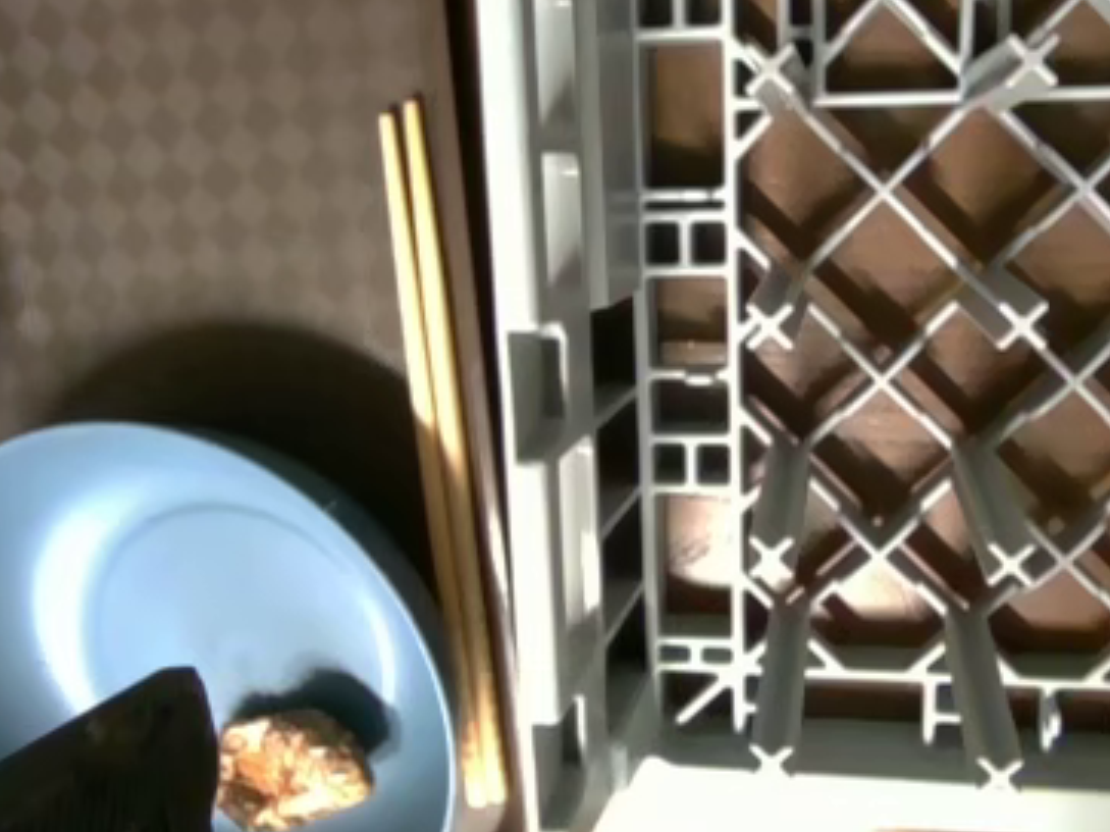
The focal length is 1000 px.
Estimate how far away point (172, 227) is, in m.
0.33
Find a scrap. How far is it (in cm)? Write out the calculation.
Position in the image: (295, 757)
Opposite edges: (295, 711), (295, 827)
Apparent size = 827 - 711 = 116 px
Real size: about 4.2 cm
Distance = focal length * real size / apparent size = 1000 * 4.2 / 116 = 36.2 cm
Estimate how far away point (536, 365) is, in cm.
22.5
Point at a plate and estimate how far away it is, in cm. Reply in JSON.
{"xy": [129, 640], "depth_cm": 36.4}
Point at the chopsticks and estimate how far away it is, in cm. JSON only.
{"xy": [432, 393], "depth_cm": 32.2}
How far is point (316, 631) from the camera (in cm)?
35.2
